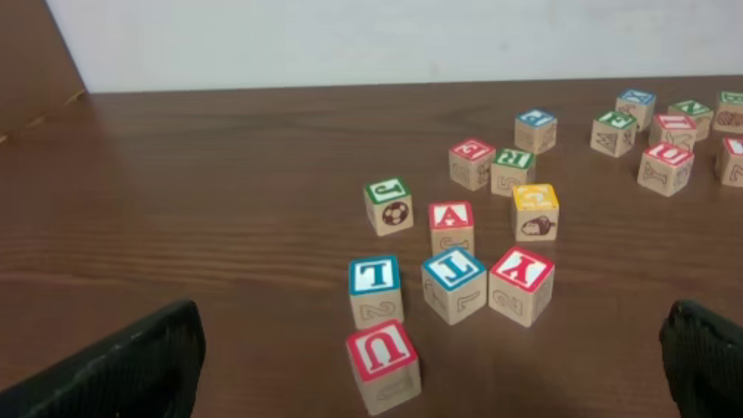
Direction to move the red-faced cube at pixel (x=665, y=159) so it's aligned with the gripper (right/left, image frame)?
Answer: Left.
The block at pixel (x=521, y=278) is fixed in place; which horizontal direction should the red-faced cube at pixel (x=665, y=159) be shifted to reach it?
Answer: Left.
The red-faced cube at pixel (x=665, y=159) won't move. To reach it, does the block at pixel (x=521, y=278) go up or down in the image?
Answer: Up.
